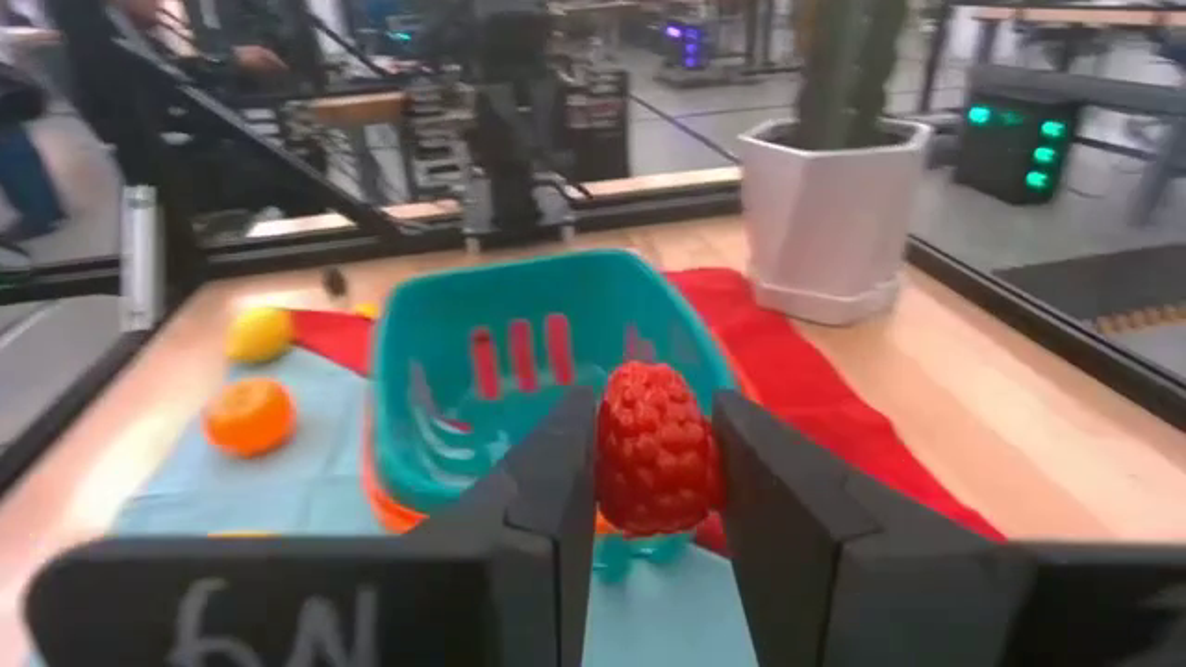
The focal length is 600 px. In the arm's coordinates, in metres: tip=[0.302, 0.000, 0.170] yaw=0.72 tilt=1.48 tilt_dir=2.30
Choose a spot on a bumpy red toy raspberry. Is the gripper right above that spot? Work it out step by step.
Bumpy red toy raspberry: pixel (660, 490)
Where the gripper would land: (649, 432)
Offset right in the image ≈ 0.000 m
Offset up in the image ≈ -0.016 m
Image right, in the arm's axes = (cos(yaw), sin(yaw)) = (cos(0.72), sin(0.72)) = (0.752, 0.659)
Image up, in the arm's axes = (-sin(yaw), cos(yaw)) = (-0.659, 0.752)
Move = offset right × image right + offset up × image up = 0.000 × (0.752, 0.659) + (-0.016) × (-0.659, 0.752) = (0.011, -0.012) m
Goal = tip + move = (0.302, 0.000) + (0.011, -0.012) = (0.313, -0.012) m
Distance to move = √(0.011² + (-0.012)²) = 0.016 m
Lined up (within 0.02 m)? 0.016 < 0.02, so yes
